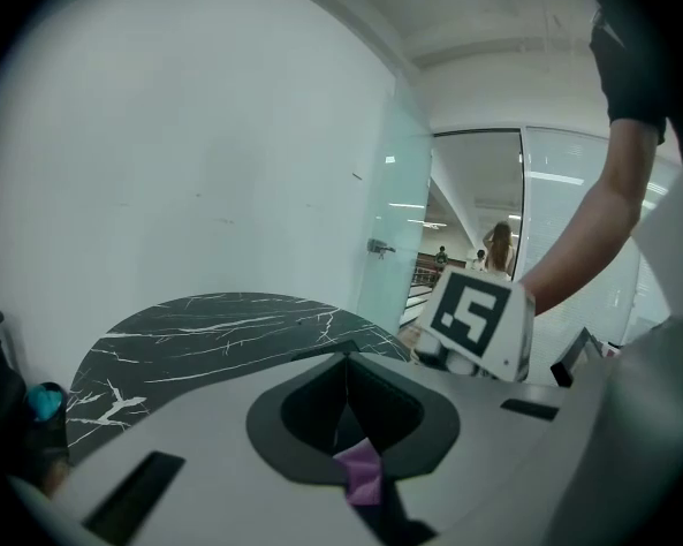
The depth at the surface at (471, 221) is 3157 mm.
In this image, the depth of the surface at (391, 286) is roughly 1440 mm.
Along the camera's viewing axis, the surface at (301, 111) is 632 mm out.
The depth of the surface at (305, 257) exceeds that of the surface at (234, 173) by 312 mm.
The surface at (338, 243) sits 986 mm from the camera.
The camera sees the surface at (310, 134) at a depth of 704 mm.
A straight line from the surface at (471, 221) to the surface at (301, 111) would be 3952 mm long.
